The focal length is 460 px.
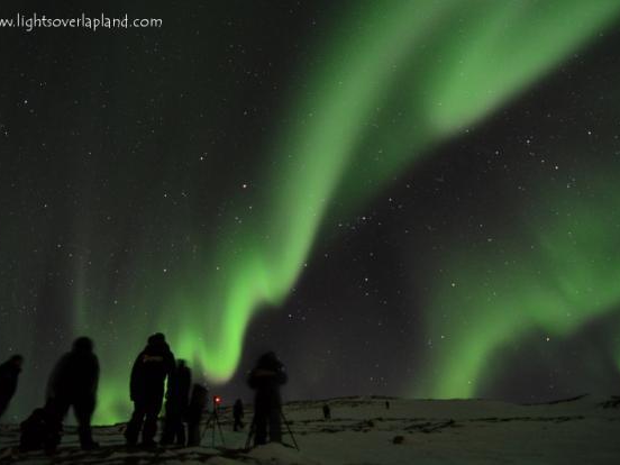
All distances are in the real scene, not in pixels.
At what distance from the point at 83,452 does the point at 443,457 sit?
668 cm

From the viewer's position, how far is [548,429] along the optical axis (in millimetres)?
15777

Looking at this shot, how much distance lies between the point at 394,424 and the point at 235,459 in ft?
61.3

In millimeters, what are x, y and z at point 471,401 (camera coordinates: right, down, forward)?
(17822, 18797, 50308)

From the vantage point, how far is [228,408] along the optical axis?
50.3m

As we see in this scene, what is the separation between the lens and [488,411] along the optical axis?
36336mm

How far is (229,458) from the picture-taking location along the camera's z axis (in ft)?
19.8

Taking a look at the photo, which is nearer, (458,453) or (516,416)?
(458,453)

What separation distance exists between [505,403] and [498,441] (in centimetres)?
4071

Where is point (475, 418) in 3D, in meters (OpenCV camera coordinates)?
(10.62, 11.98, 29.17)

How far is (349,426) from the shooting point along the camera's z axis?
20.3 meters

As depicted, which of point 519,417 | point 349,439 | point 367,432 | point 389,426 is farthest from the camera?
point 519,417

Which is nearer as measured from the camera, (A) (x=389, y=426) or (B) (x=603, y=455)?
(B) (x=603, y=455)

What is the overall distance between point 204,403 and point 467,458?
5863 millimetres

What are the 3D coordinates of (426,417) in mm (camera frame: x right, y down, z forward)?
(7855, 12544, 30771)

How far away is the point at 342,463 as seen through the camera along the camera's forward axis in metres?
7.95

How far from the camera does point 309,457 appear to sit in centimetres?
743

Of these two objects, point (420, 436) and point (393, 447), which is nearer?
point (393, 447)

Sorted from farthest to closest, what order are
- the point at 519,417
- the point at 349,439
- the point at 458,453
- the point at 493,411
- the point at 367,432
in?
the point at 493,411
the point at 519,417
the point at 367,432
the point at 349,439
the point at 458,453

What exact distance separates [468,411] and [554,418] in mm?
14539

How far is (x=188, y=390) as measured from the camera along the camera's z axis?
9.40 meters

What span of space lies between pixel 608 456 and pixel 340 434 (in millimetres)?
8809

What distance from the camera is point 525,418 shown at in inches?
997
